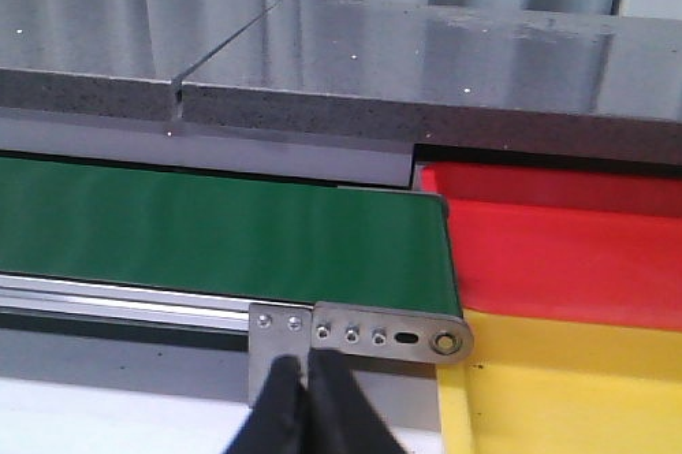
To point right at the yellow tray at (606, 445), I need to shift 0.155 m right and 0.162 m down.
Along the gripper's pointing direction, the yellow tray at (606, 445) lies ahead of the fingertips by 0.194 m.
